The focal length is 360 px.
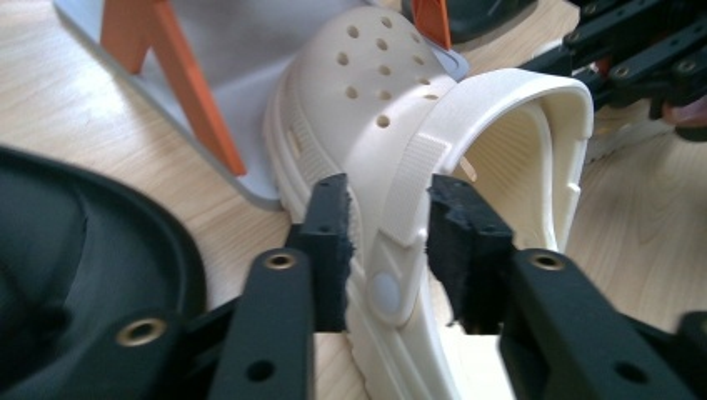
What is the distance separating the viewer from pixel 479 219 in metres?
0.079

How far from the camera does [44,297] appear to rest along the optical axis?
0.143 metres

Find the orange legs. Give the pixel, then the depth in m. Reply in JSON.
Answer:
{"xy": [187, 79], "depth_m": 0.179}

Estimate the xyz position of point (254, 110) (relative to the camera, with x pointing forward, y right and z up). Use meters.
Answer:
(0.240, -0.065, 0.059)

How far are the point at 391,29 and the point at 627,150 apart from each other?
0.864 feet

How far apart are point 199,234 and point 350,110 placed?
104mm

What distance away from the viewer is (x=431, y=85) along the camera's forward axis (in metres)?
0.175

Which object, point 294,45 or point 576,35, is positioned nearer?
point 576,35

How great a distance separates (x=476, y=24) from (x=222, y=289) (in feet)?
1.112

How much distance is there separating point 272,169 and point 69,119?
0.431 ft

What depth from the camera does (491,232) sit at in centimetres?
7.5

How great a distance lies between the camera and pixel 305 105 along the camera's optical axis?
178mm

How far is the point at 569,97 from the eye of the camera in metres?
0.141

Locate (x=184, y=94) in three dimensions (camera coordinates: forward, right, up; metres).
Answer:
(0.192, -0.090, 0.056)

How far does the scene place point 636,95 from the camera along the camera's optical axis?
0.550 feet

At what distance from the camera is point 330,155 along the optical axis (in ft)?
0.544

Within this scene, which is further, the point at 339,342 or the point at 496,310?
the point at 339,342

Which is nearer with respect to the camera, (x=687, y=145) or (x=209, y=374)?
(x=209, y=374)
